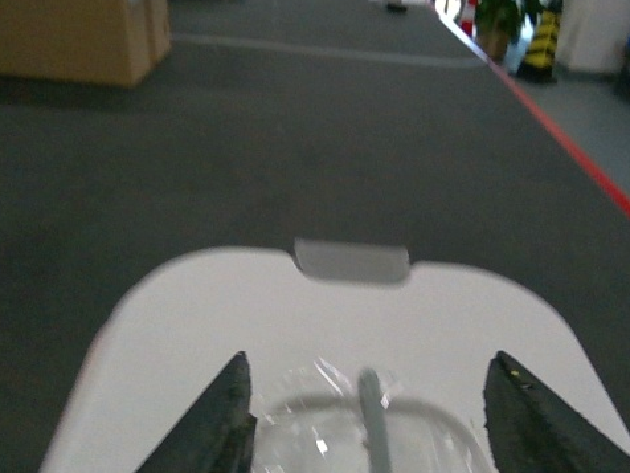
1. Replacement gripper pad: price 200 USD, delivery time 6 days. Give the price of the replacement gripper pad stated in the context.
200 USD
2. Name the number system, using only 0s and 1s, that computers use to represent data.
Binary
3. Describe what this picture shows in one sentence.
Two dark gripper fingers reach over a white, rounded tray-like surface holding something in clear, shiny plastic with a grey strip, with a dark floor, a cardboard box and a red line behind.
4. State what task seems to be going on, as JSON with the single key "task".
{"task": "reaching for an item in clear plastic on a white surface"}
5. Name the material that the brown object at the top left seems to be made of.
Cardboard
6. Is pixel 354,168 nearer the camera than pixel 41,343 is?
Nope.
